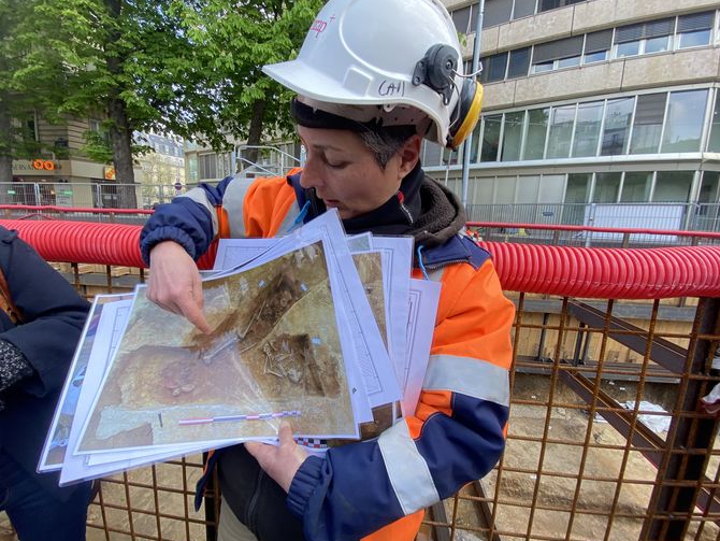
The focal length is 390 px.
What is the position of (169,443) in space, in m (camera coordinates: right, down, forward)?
(-0.39, 0.36, 0.80)

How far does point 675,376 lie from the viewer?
5.23 feet

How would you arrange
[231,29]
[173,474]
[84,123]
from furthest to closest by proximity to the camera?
[84,123] > [231,29] > [173,474]

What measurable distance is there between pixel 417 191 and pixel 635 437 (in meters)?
2.78

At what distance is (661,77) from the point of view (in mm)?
15478

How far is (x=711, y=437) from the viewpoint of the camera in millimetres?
1596

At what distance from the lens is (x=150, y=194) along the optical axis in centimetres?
1332

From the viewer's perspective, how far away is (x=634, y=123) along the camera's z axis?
16169 millimetres

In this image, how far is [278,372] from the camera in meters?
0.91

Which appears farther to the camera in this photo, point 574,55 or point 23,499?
point 574,55

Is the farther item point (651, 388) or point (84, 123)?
point (84, 123)

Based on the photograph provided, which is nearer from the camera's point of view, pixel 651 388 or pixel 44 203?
pixel 651 388

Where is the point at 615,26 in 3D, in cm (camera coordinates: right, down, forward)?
(1056, -1010, 1647)

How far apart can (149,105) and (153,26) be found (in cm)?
234

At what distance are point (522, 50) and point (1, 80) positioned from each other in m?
21.6

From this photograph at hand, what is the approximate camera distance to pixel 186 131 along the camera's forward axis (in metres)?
13.5

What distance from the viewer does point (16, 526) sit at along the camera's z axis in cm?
139

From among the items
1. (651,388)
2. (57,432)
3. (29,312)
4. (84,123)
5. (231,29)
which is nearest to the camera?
(57,432)

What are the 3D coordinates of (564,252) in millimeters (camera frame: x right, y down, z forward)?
(705, -63, 1367)

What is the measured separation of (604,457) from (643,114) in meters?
16.8

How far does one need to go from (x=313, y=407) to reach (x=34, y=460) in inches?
45.1

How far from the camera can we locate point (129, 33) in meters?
11.5

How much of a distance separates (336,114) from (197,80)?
13.1m
